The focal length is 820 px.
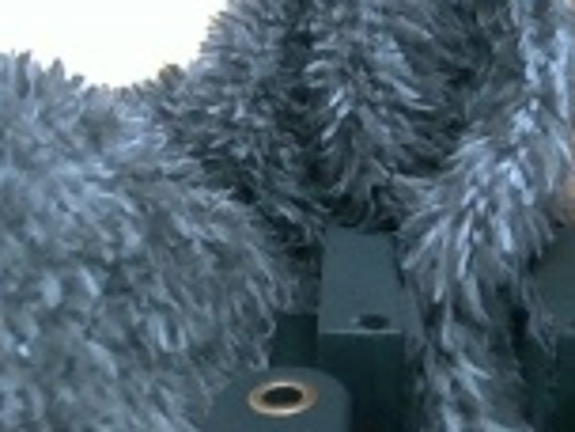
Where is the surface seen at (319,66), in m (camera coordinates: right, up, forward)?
(0.005, 0.020, 0.116)

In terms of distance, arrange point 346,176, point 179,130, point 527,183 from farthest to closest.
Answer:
point 179,130
point 346,176
point 527,183

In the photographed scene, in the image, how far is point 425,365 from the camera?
0.09 metres

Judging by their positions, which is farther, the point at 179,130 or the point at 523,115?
the point at 179,130

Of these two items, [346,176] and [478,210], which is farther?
[346,176]

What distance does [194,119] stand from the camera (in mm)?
143

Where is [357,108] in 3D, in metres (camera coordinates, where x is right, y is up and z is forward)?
(0.010, 0.014, 0.111)

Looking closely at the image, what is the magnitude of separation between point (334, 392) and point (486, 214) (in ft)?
0.10

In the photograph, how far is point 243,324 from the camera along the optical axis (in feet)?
0.40

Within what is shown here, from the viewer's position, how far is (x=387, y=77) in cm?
10.9

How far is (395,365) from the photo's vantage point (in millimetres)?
83

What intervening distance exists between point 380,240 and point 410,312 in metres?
0.01

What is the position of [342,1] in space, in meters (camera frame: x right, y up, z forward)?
(0.008, 0.029, 0.113)

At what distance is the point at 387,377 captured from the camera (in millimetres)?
83

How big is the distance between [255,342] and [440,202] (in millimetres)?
39

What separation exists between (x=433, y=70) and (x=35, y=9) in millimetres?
254

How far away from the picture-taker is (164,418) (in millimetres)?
109

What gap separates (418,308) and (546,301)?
0.58 inches

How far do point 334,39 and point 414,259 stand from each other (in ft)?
0.12

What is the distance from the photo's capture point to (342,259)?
100mm

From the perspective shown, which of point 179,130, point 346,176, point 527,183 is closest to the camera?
point 527,183

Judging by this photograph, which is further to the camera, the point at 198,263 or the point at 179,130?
the point at 179,130

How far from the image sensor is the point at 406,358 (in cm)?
8.5
